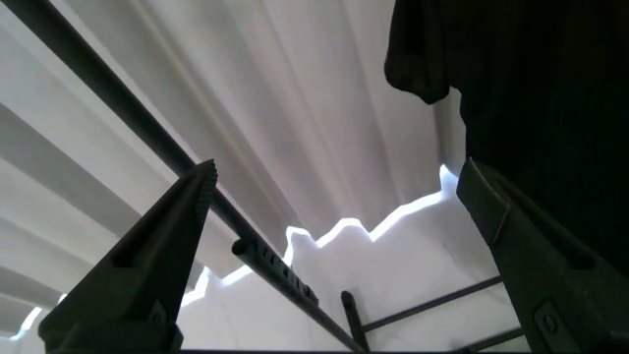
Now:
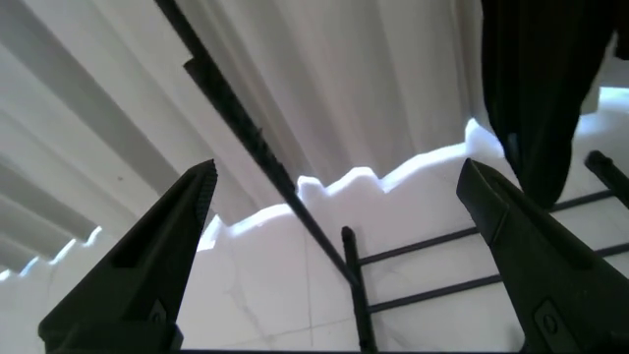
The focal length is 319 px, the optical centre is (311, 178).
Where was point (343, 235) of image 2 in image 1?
[343, 300]
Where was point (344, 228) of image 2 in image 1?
[343, 293]
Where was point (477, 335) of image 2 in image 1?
out of view
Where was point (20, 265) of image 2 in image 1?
out of view
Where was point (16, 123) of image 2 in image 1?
out of view
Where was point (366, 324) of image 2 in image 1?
out of view
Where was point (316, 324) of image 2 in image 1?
out of view
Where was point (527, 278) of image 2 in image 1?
on the gripper
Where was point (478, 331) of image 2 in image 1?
out of view
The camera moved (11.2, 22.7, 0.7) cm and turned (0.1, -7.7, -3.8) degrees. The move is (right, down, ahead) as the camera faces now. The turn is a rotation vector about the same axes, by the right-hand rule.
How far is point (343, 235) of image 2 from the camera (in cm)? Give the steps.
In image 1: (343, 300)
Lens distortion: small
With the camera's turn undone = (343, 300) rotated by (-0.1, 7.7, 3.8) degrees = (379, 307)
Disparity in y = 307 - 235 = 72 px
Pixels from centre = 307 - 178 = 129 px
Depth = (focal length · move down - pixels from centre · move ahead) / disparity = (319 · 22.7 - 129 · 0.7) / 72 = (7241.3 - 90.3) / 72 = 7151 / 72 = 99.3 cm
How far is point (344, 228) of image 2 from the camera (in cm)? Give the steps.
In image 1: (343, 293)
Lens distortion: small
With the camera's turn undone = (343, 293) rotated by (-0.1, 7.7, 3.8) degrees = (379, 299)
Disparity in y = 299 - 228 = 71 px
Pixels from centre = 299 - 178 = 121 px
Depth = (focal length · move down - pixels from centre · move ahead) / disparity = (319 · 22.7 - 121 · 0.7) / 71 = (7241.3 - 84.7) / 71 = 7156.6 / 71 = 100.8 cm
